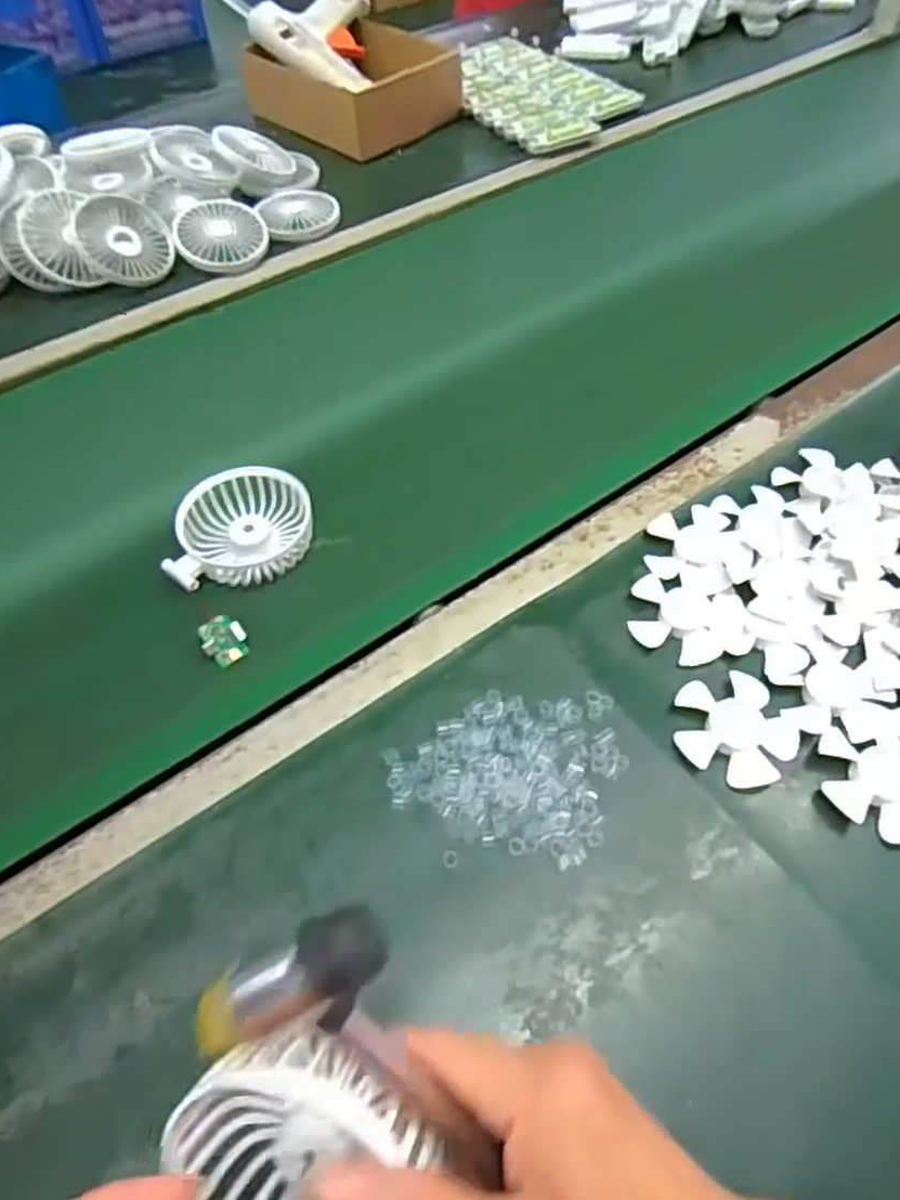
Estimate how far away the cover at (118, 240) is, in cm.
72.3
